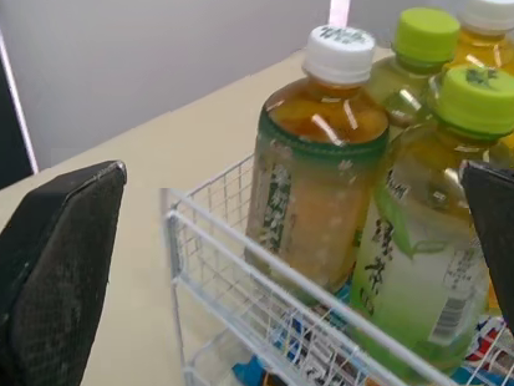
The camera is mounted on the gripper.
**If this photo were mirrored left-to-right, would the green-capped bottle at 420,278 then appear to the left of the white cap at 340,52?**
yes

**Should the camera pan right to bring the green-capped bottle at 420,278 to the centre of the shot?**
yes

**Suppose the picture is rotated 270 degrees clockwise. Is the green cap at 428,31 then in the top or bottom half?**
top

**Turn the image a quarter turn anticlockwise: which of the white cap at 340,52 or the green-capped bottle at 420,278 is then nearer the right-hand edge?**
the green-capped bottle

